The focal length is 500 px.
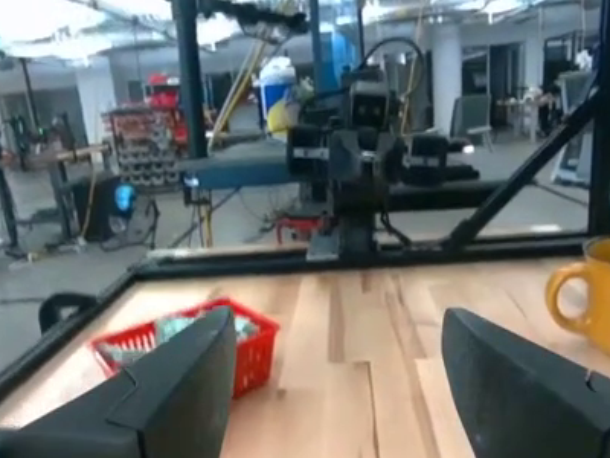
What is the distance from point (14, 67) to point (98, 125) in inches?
27.91

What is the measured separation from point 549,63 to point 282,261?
12.206 ft

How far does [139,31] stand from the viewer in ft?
11.828

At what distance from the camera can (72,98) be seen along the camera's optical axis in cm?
366.8

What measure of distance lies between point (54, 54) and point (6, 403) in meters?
3.847

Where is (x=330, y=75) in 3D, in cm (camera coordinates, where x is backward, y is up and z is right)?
(-58.2, 17.8, 2.9)

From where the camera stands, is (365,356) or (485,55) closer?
(365,356)

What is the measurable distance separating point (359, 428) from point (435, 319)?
151 millimetres

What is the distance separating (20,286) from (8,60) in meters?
1.899

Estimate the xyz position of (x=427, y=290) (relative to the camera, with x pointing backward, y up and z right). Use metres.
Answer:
(-0.493, -0.062, 0.122)

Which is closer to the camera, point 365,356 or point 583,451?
point 583,451

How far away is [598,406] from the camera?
0.063m

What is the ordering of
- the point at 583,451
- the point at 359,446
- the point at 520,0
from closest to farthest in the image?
the point at 583,451
the point at 359,446
the point at 520,0

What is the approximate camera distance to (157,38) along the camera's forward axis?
3640 millimetres

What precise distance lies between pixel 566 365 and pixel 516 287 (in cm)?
44.2

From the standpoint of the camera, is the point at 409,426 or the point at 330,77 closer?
the point at 409,426

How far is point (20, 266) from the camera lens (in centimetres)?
289.5

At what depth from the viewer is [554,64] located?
3.599m

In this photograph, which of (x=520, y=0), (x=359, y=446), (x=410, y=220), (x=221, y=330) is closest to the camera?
(x=221, y=330)

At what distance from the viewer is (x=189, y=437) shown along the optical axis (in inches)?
2.89

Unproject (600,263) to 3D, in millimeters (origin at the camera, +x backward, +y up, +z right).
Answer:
(-386, -27, 230)

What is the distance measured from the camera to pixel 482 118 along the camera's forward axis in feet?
11.251

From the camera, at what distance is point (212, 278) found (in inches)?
22.39
